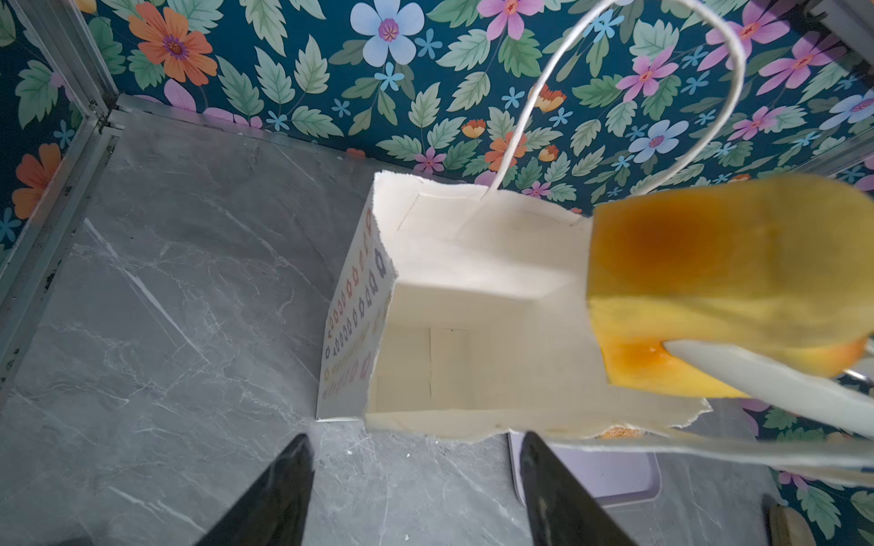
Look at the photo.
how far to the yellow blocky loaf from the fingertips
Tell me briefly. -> Something like 0.118 meters.
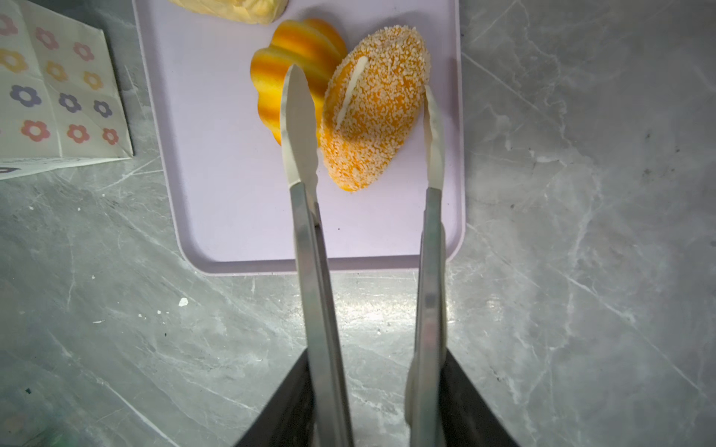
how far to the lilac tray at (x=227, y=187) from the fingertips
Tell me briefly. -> Something like 0.214 meters.
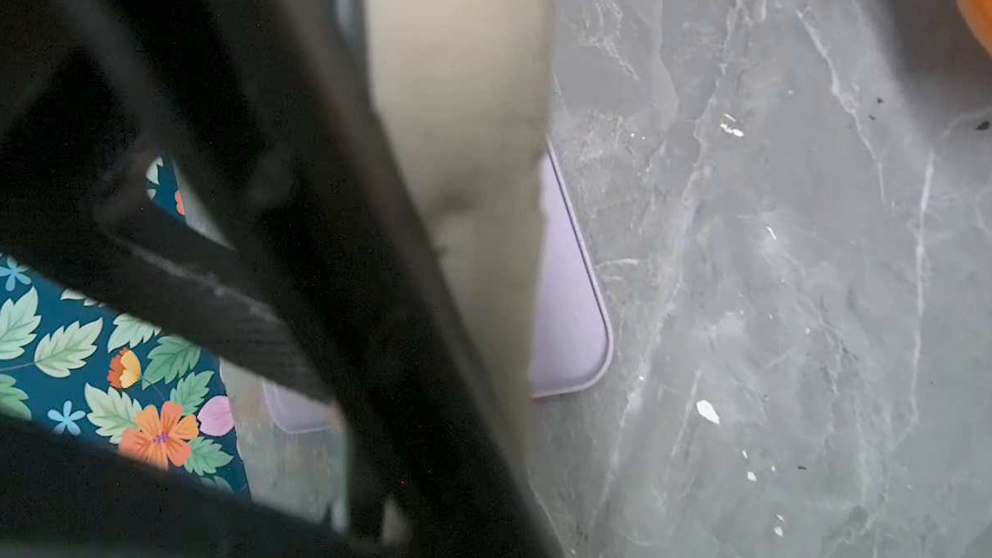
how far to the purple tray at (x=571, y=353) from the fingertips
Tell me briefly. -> Something like 0.291 meters.
